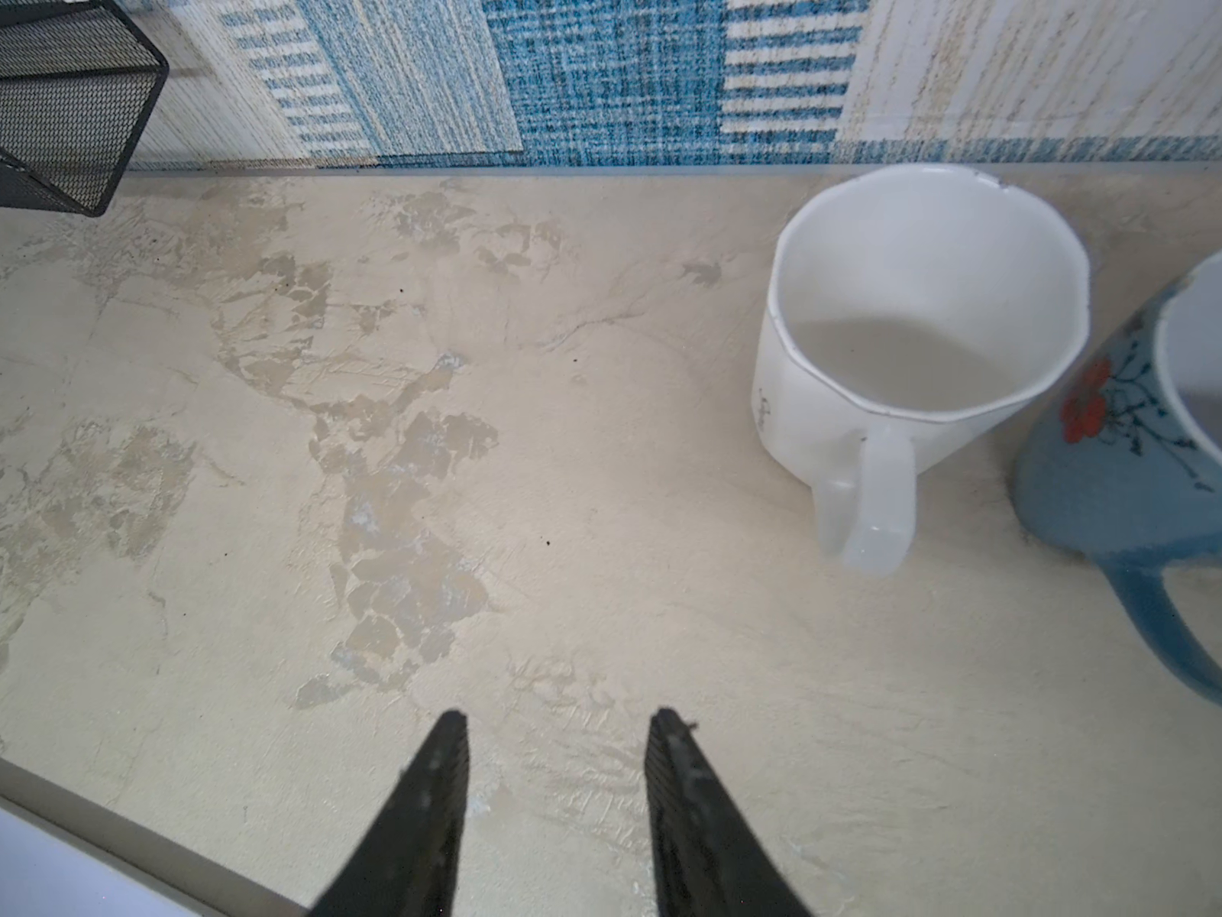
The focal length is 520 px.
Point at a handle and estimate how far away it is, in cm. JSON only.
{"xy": [868, 494], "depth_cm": 14.8}
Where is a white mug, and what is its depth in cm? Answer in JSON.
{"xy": [929, 281], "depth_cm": 19.5}
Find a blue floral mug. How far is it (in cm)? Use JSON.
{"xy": [1158, 460], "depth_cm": 14.2}
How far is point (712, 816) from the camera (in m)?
0.07
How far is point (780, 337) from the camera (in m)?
0.16
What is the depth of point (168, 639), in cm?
30.6
